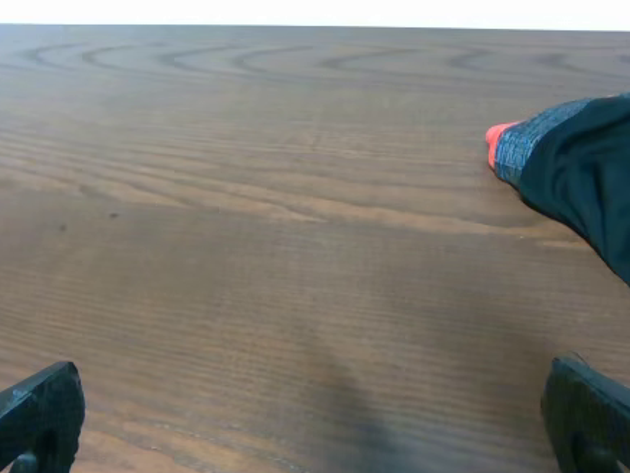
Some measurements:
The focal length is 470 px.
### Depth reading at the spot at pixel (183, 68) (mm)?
Somewhere near 525 millimetres.

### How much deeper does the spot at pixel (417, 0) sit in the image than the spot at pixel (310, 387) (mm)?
The spot at pixel (417, 0) sits 296 millimetres further back.

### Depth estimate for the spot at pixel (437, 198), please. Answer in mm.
The spot at pixel (437, 198) sits about 342 millimetres away.

